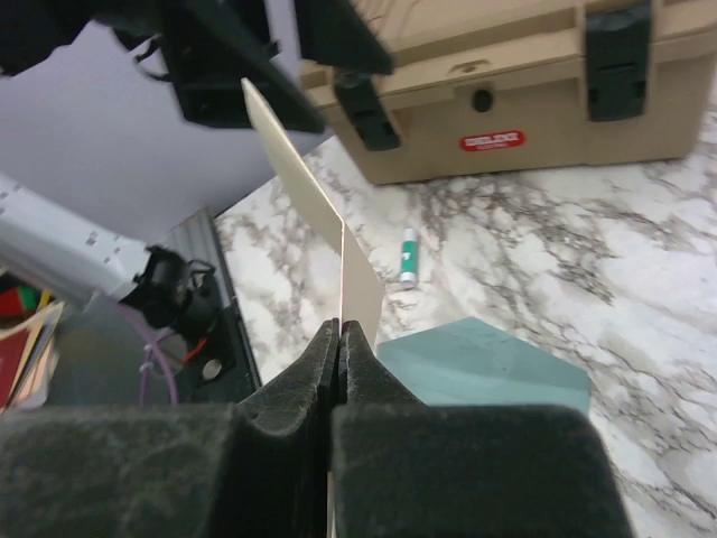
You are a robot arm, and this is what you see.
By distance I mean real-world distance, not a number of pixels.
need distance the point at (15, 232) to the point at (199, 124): ~347 millimetres
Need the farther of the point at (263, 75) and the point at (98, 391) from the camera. the point at (98, 391)
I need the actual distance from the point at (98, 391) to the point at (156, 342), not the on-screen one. ~123 millimetres
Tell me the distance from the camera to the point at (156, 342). ~681 millimetres
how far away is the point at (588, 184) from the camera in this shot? ~521 millimetres
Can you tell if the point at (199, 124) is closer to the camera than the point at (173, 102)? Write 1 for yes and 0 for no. 1
